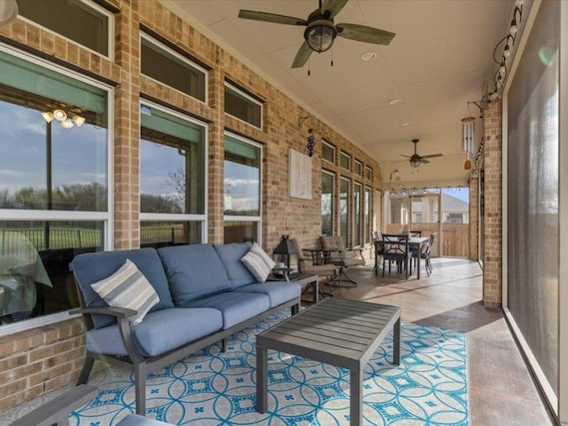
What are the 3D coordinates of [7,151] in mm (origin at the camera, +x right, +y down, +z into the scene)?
(-1765, -395, 2036)

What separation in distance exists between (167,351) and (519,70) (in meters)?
3.85

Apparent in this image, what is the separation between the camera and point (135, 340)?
1853 millimetres

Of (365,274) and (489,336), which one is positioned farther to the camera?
(365,274)

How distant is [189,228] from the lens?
352cm

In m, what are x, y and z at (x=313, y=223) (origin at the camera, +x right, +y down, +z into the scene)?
(0.56, 0.20, 6.04)

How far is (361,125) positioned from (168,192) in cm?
476

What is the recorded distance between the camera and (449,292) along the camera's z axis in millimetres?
4993

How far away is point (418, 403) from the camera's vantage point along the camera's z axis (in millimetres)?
2016

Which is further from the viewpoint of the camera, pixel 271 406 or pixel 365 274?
pixel 365 274

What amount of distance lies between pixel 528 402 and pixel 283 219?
3526 mm

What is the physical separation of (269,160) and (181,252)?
225cm

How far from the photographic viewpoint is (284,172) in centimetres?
504

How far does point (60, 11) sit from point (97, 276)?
1.89m

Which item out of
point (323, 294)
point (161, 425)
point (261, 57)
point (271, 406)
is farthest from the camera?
point (323, 294)

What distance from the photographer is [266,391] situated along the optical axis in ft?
6.30

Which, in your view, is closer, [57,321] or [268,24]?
[57,321]

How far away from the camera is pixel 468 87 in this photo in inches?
186

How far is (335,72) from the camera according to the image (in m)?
4.31

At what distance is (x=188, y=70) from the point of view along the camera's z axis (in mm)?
3395

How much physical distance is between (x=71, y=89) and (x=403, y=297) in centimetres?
452

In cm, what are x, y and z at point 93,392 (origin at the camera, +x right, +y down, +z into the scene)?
(-66, 62, 111)

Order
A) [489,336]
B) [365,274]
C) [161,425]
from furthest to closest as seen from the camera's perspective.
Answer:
[365,274], [489,336], [161,425]
